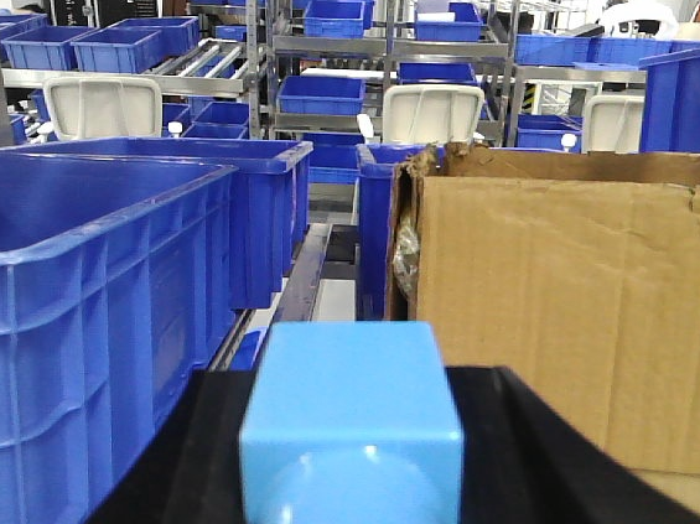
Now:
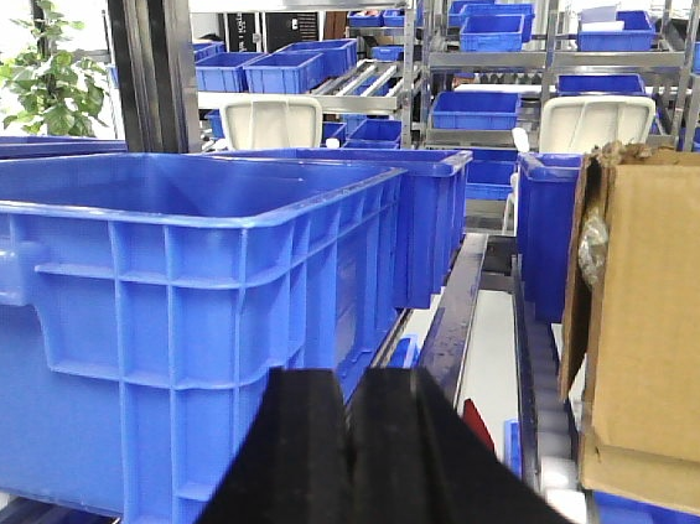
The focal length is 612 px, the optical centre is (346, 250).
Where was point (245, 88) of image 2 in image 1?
[74, 66]
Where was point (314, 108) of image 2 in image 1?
[152, 90]
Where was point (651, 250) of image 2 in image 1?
[458, 259]
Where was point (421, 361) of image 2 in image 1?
[258, 363]
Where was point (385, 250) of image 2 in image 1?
[217, 254]
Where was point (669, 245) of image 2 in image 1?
[474, 253]
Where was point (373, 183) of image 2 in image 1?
[194, 188]
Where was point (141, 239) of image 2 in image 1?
out of view
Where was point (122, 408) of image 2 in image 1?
out of view
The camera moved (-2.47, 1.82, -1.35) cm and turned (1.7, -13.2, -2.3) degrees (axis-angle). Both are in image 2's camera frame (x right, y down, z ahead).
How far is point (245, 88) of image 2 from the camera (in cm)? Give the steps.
Match in image 1: (74, 66)
Lens distortion: small
Without the rotation = (74, 66) rotated by (-1.7, 13.2, 2.3) degrees = (238, 90)
Shift in x = 238 - 245 = -7 px, too small to triangulate
Depth ~ 297.4 cm
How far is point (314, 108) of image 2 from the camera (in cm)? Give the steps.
Match in image 1: (152, 90)
Lens distortion: small
Without the rotation = (152, 90) rotated by (-1.7, 13.2, 2.3) degrees = (306, 111)
Shift in x = 306 - 314 = -8 px, too small to triangulate
Depth ~ 225.3 cm
